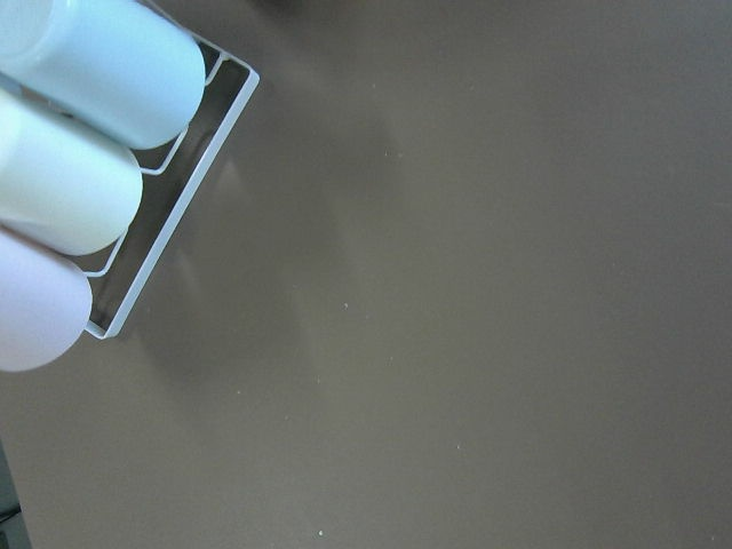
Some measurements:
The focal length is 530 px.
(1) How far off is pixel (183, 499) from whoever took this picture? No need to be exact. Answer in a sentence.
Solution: Looking through the camera, pixel (183, 499) is about 395 mm away.
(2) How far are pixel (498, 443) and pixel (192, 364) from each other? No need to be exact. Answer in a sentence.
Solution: In the real scene, pixel (498, 443) and pixel (192, 364) are separated by 224 mm, point to point.
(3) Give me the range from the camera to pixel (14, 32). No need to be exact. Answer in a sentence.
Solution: Pixel (14, 32) has a depth from the camera of 235 mm.
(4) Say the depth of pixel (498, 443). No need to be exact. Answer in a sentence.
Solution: Pixel (498, 443) is at a depth of 355 mm.
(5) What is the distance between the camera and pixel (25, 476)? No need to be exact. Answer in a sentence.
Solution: The range from the camera to pixel (25, 476) is 418 mm.
